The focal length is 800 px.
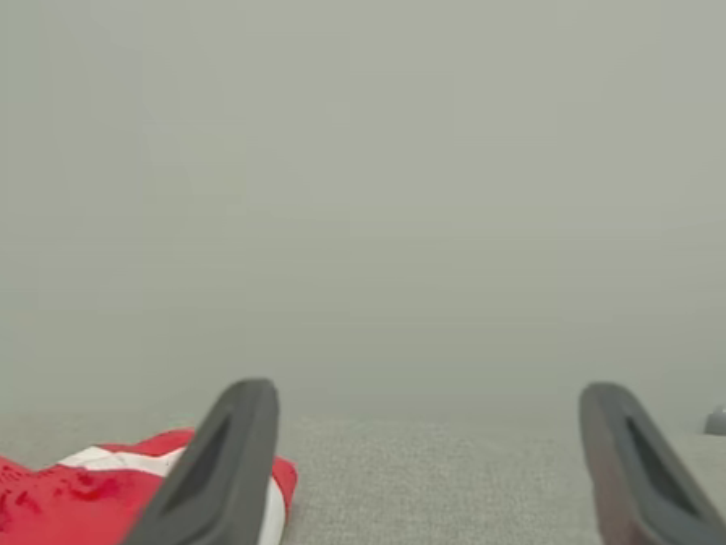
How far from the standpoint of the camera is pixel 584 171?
0.674 metres

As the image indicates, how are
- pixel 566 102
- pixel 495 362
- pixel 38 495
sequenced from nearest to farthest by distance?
1. pixel 38 495
2. pixel 566 102
3. pixel 495 362

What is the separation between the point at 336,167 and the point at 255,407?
62.0 cm

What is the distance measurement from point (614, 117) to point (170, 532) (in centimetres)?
64.1

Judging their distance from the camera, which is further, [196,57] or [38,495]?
[196,57]

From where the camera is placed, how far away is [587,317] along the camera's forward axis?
0.714 metres

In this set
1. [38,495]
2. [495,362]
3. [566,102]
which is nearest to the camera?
[38,495]

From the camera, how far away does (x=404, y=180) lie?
0.703m

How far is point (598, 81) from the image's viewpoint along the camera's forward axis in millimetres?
650

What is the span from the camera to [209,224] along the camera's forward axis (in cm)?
74.3

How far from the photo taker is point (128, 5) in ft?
2.275

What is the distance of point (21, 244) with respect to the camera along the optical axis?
2.556 feet

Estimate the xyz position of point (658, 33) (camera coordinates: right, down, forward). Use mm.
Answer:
(237, -190, 632)

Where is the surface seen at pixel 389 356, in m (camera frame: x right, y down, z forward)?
(0.028, 0.080, 0.757)

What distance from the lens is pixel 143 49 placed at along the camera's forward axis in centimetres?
70.3

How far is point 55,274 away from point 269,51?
296 millimetres

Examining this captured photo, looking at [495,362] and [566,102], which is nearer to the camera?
[566,102]

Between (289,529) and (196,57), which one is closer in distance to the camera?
(289,529)

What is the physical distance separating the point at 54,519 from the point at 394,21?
48.5 cm

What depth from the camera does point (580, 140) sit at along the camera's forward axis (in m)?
0.667

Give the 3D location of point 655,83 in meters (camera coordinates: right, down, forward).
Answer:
(0.239, -0.154, 0.644)

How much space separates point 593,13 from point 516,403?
348 millimetres

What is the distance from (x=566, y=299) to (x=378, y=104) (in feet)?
0.778
